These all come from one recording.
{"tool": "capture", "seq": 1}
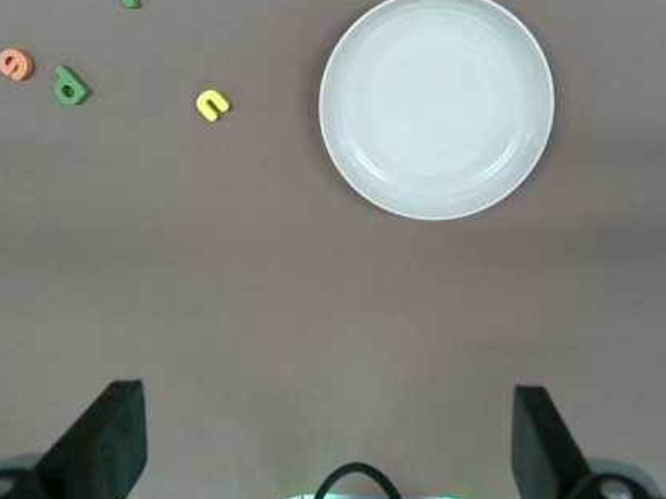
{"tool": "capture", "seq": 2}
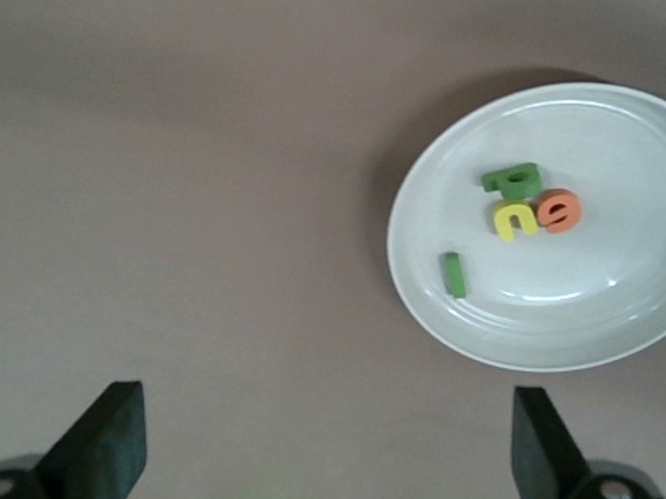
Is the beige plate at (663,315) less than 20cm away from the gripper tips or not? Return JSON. {"answer": false}
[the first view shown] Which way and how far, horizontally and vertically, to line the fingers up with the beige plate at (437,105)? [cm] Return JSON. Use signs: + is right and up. {"right_cm": 6.8, "up_cm": 7.3}
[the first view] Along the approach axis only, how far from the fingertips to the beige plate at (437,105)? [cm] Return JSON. {"answer_cm": 39.3}
